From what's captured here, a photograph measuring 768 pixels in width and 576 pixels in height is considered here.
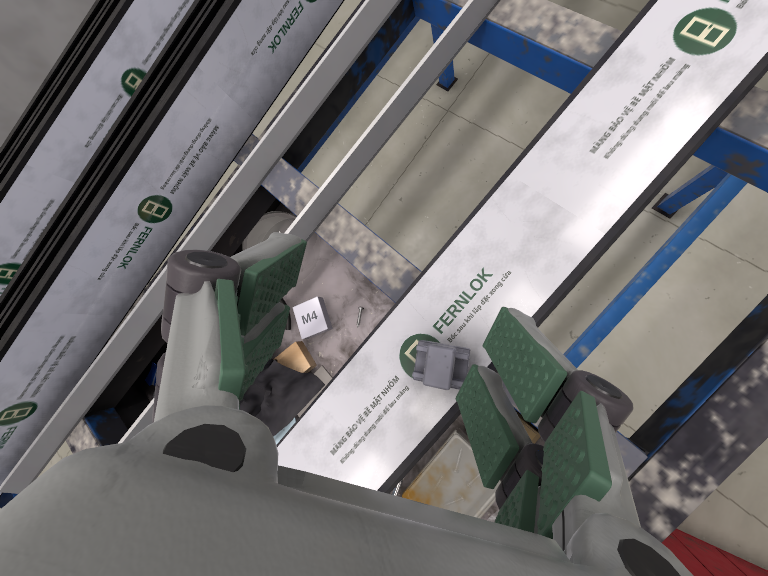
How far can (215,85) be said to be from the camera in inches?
12.44

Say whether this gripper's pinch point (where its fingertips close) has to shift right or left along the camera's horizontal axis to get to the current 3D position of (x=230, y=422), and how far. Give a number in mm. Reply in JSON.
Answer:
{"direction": "left", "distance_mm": 20}

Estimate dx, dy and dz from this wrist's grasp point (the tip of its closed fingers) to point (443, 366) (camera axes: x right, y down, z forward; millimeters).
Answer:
(37, 30, 75)

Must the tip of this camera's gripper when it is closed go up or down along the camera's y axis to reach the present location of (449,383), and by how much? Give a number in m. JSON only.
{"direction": "down", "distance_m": 0.040}

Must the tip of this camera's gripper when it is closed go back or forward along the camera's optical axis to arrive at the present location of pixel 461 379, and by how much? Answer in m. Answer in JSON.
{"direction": "forward", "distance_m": 0.085}

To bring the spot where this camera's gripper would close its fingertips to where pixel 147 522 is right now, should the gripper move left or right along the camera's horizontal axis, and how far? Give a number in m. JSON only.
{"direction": "left", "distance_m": 0.021}

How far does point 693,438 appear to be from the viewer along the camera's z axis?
0.228 metres

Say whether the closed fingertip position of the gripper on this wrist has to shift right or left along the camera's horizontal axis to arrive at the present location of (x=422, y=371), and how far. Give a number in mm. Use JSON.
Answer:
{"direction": "right", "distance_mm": 26}

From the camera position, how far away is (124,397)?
18.52 inches

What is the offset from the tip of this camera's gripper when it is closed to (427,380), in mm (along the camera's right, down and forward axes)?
(27, 39, 76)

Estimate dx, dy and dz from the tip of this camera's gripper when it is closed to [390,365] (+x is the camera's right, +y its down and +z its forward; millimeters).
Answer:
(4, 39, 112)

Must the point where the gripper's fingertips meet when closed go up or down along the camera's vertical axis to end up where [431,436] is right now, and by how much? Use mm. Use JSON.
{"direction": "down", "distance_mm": 86}

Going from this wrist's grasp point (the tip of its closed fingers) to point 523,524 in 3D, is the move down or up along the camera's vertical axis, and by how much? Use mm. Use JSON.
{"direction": "down", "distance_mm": 37}

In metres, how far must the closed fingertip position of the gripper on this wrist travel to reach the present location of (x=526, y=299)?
0.135

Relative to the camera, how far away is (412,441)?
228 mm

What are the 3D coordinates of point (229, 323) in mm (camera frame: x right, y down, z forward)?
(-29, 7, 59)

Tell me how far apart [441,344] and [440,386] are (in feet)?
0.099

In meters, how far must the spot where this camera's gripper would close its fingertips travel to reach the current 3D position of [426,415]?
0.127

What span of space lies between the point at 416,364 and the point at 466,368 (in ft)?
0.112

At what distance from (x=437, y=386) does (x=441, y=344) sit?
3.0cm
